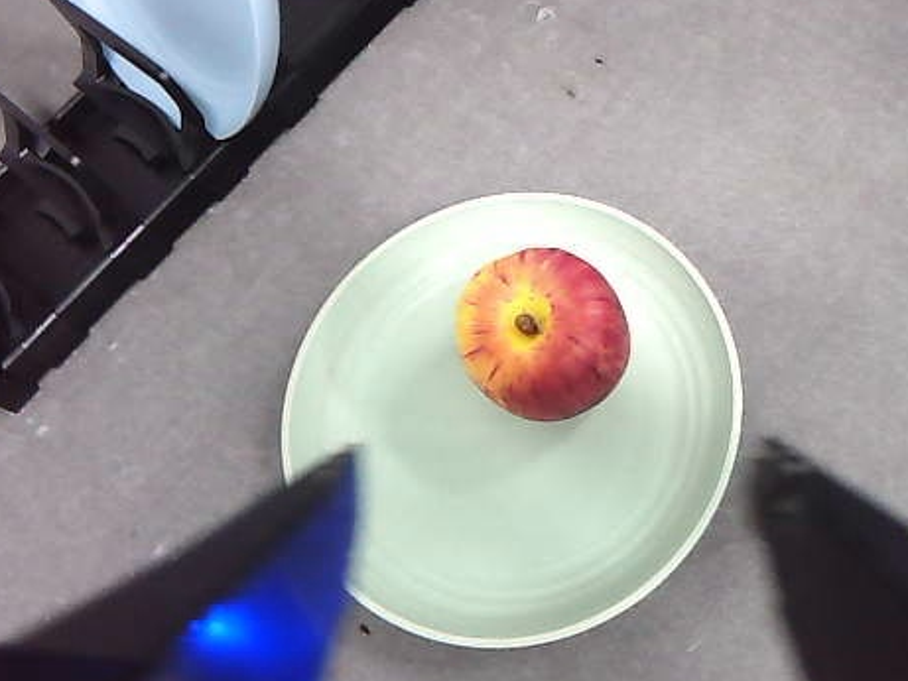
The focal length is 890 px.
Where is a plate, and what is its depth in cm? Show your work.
Position in the image: (511, 530)
Edge pixels: (409, 226), (626, 608)
Span in the image = sqrt((626 - 409)**2 + (608 - 226)**2) = 439 px
True span ~ 19.8 cm
Depth = focal length * true span / span in the image = 890 * 19.8 / 439 = 40.1 cm
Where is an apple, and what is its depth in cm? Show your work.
Position in the image: (540, 319)
Edge pixels: (513, 255), (572, 416)
Span in the image = sqrt((572 - 513)**2 + (416 - 255)**2) = 171 px
True span ~ 7.3 cm
Depth = focal length * true span / span in the image = 890 * 7.3 / 171 = 38.0 cm
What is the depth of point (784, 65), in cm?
46.4
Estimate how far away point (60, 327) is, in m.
0.452
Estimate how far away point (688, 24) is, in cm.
48.6
